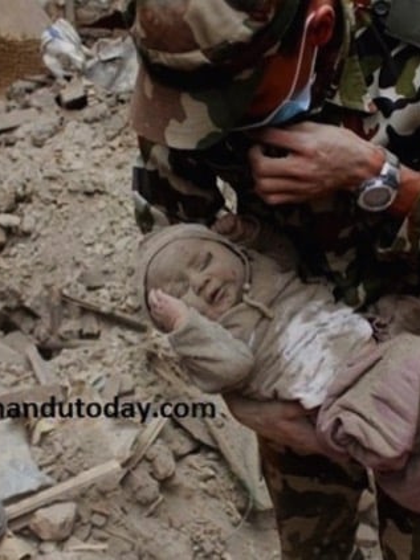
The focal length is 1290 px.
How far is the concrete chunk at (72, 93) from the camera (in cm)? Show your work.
Opposite edges: (73, 77), (73, 109)
True span ≈ 13.6 cm
Apparent span = 109 − 77 = 32 px
Distance from the camera = focal length × true span / apparent span = 1290 × 13.6 / 32 = 548.2 cm
